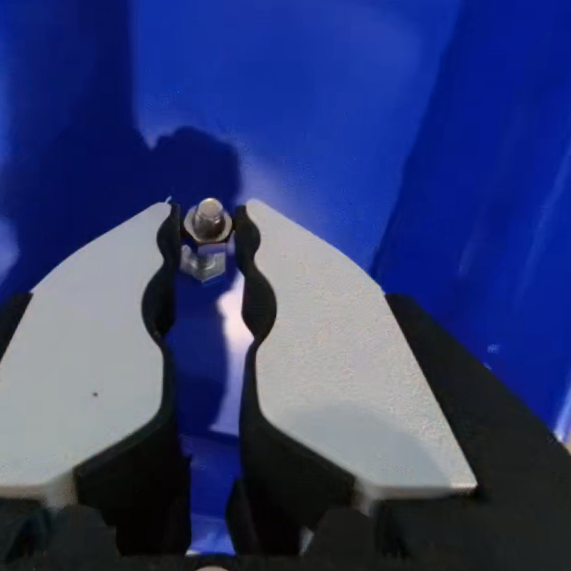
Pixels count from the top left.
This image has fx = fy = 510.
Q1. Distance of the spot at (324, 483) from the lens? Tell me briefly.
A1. Estimated at 68 mm.

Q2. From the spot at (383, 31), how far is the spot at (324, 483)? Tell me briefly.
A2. Straight line: 206 mm.

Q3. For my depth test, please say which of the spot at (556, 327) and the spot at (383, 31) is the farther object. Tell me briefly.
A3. The spot at (383, 31) is the more distant one.

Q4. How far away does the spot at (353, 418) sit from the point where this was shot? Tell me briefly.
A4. 74 mm.

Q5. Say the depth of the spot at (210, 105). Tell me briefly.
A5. Estimated at 202 mm.

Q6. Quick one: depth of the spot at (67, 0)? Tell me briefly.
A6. Roughly 176 mm from the viewpoint.

